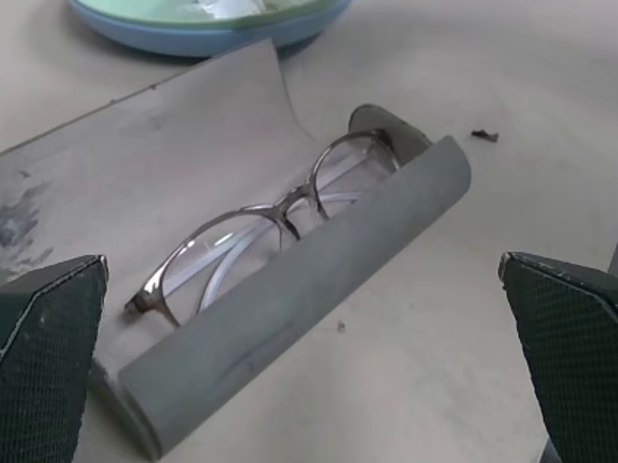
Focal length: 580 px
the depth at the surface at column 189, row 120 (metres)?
0.224 meters.

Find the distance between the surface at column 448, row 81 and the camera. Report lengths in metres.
0.305 meters.

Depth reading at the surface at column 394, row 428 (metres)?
0.164 meters.

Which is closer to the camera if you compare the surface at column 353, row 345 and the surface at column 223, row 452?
The surface at column 223, row 452.

